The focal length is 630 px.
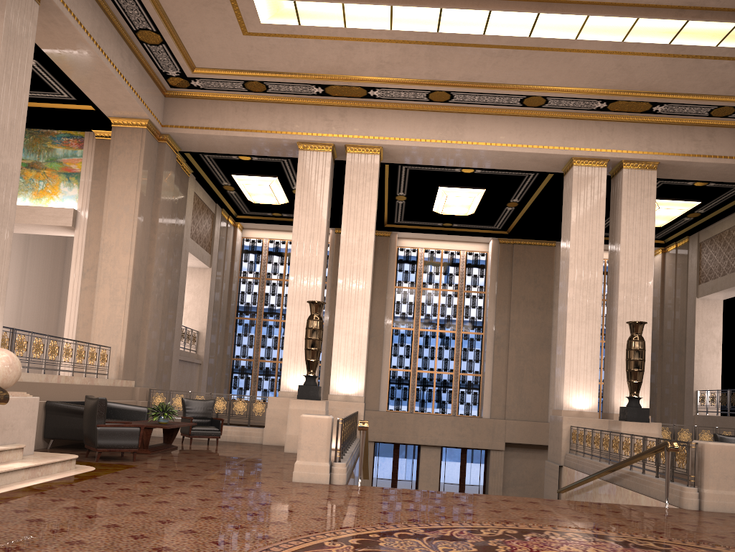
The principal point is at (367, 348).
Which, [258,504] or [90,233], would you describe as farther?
[90,233]

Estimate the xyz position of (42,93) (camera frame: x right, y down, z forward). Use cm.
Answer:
(-629, -494, 1224)

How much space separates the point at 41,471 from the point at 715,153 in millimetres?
13453

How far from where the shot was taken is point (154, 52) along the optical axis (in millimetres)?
11862

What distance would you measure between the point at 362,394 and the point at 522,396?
820cm

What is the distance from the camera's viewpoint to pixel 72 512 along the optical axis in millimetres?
4998

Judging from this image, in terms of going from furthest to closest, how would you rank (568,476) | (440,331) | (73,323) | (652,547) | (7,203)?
(440,331) → (73,323) → (568,476) → (7,203) → (652,547)

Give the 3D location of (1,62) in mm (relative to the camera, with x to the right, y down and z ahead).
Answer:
(-4663, -3632, 8047)

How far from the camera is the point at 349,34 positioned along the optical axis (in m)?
11.0

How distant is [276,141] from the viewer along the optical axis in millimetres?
13451

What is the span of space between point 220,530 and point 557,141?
37.0 feet

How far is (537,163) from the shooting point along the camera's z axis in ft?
44.8

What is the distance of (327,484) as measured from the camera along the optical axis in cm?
757

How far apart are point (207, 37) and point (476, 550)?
34.2ft

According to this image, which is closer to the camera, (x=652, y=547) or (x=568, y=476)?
(x=652, y=547)

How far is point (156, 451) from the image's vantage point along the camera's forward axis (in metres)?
9.77

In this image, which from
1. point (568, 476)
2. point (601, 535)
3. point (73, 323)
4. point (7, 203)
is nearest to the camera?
point (601, 535)

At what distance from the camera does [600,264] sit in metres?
13.1

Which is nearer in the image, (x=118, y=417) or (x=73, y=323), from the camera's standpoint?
(x=118, y=417)

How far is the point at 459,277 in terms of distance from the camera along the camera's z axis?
20516 millimetres

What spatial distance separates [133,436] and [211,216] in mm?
10801

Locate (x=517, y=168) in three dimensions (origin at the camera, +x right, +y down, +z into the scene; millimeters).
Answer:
(3322, -3994, 14039)

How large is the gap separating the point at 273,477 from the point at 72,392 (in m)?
4.50
